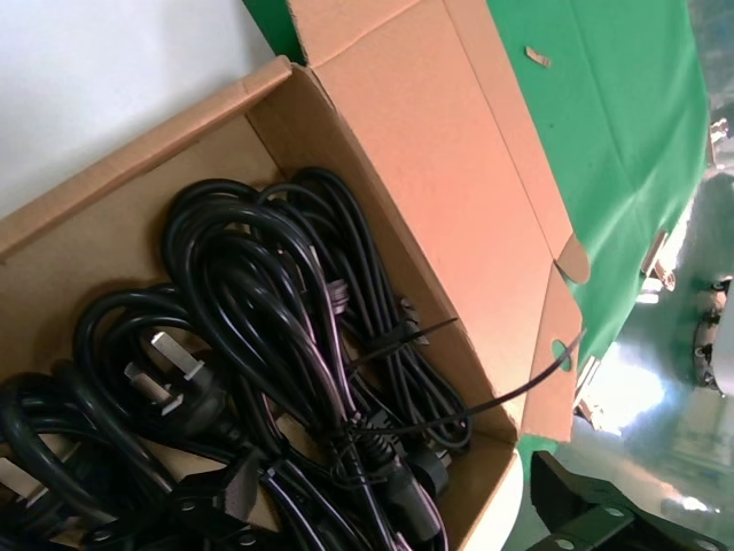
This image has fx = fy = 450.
Looking at this photo, what's the depth of the spot at pixel <303, 286>?
A) 18.9 cm
B) 9.0 cm
C) 4.3 cm
D) 2.0 cm
A
If I'm looking through this camera, how far away is the spot at pixel <104, 380>?
A) 28.7 cm
B) 16.5 cm
C) 9.5 cm
D) 5.5 cm
B
Distance of the spot at pixel <672, 316> from the lens?
A) 165.0 cm
B) 277.1 cm
B
